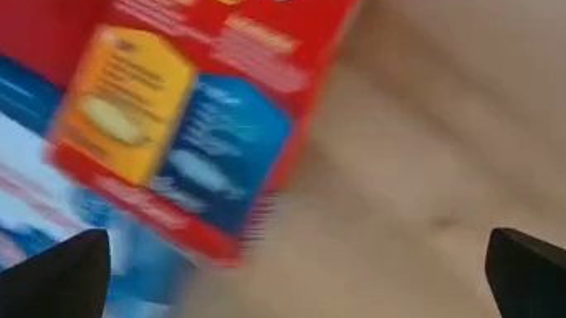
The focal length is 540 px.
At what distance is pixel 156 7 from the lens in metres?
0.17

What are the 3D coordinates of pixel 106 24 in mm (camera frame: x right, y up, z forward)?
(-58, 44, 176)

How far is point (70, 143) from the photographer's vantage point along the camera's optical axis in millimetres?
179

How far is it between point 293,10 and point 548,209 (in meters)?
0.10

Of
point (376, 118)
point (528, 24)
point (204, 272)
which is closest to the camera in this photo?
point (528, 24)

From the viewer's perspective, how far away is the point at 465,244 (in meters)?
0.19

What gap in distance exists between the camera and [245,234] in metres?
0.17

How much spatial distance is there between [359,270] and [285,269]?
0.03m

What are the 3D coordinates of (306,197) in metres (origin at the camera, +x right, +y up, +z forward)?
(0.009, -0.015, 0.214)

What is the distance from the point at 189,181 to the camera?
0.17 metres

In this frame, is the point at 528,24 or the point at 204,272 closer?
the point at 528,24

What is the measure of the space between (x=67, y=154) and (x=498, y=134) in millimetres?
142

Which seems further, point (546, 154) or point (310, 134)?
point (310, 134)

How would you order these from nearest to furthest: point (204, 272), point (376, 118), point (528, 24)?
point (528, 24)
point (376, 118)
point (204, 272)

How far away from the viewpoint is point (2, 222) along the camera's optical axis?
0.23 m

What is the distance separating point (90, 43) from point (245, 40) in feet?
0.22

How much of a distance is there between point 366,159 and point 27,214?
5.58 inches

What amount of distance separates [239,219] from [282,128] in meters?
0.03

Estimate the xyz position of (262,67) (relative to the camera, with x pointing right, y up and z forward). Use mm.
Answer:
(-6, 27, 162)

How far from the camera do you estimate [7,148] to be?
8.39 inches

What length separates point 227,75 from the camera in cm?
16.5

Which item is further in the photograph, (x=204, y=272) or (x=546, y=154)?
(x=204, y=272)

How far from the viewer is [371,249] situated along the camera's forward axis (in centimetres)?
21.0
